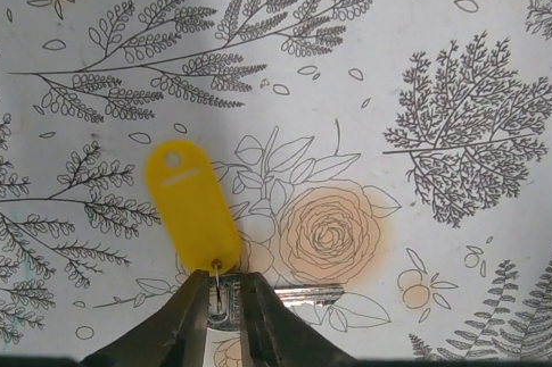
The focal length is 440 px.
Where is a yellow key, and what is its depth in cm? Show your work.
Pixel: (186, 190)
Edges: (165, 143), (220, 273)
Size in pixels = √((220 − 165)² + (273 − 143)²) = 141 px
Physical size ≈ 4.8 cm
Distance = focal length × physical size / size in pixels = 440 × 4.8 / 141 = 15.0 cm
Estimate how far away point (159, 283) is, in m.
0.158
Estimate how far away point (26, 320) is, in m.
0.159
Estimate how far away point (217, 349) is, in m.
0.168
